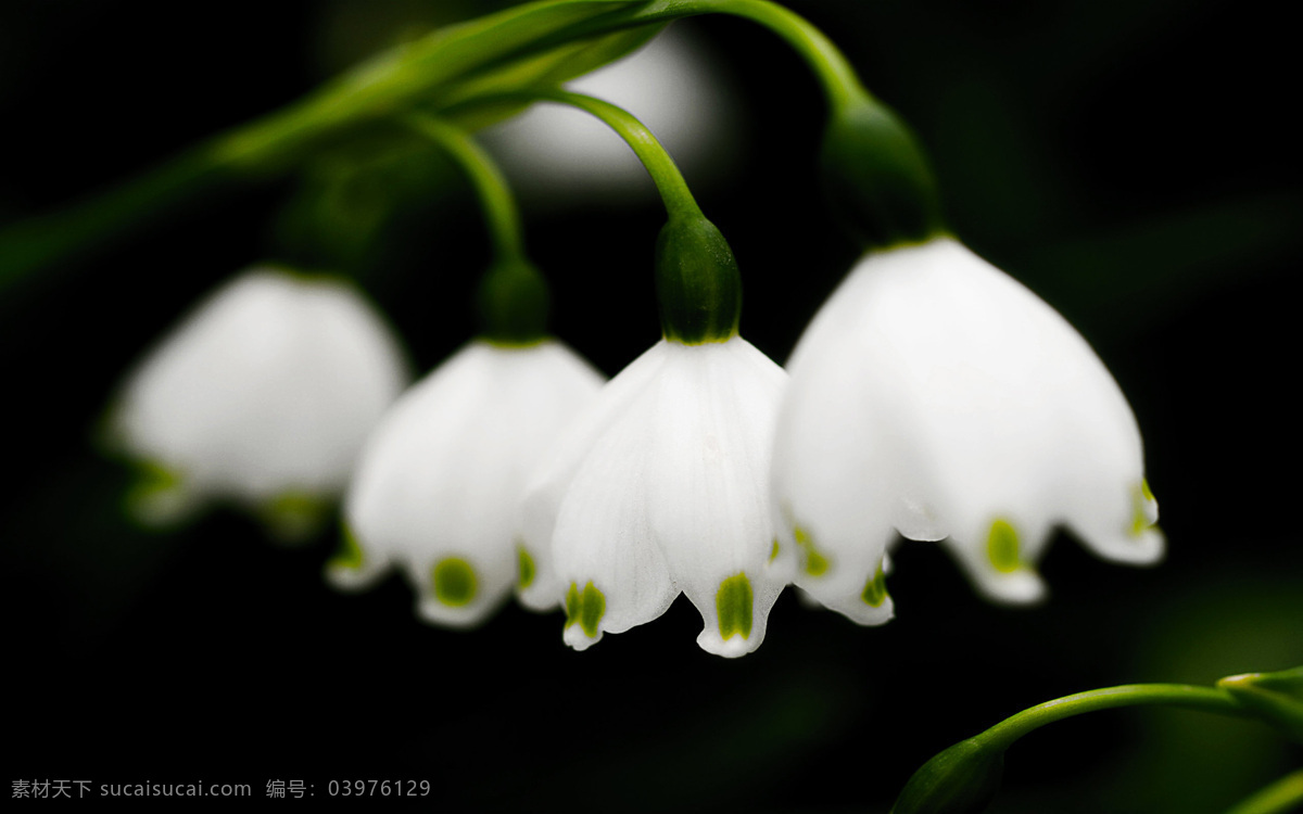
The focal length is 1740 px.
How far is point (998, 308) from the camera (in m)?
0.08
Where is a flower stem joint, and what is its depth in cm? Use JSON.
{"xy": [878, 176], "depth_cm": 8.2}
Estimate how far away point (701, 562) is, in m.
0.08
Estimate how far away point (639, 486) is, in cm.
8.4
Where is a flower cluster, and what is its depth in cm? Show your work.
Location: (666, 425)
Edges: (118, 434), (1127, 410)
Size in pixels = √((1127 − 118)² + (434 − 410)²) = 1009 px
True size ≈ 4.9 cm
Distance = focal length × true size ÷ size in pixels = 1740 × 4.9 ÷ 1009 = 8.4 cm
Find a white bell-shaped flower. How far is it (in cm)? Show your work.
Location: (951, 434)
Edges: (787, 399), (1141, 473)
Size in pixels = √((1141 − 787)² + (473 − 399)²) = 362 px
True size ≈ 1.6 cm
Distance = focal length × true size ÷ size in pixels = 1740 × 1.6 ÷ 362 = 7.7 cm
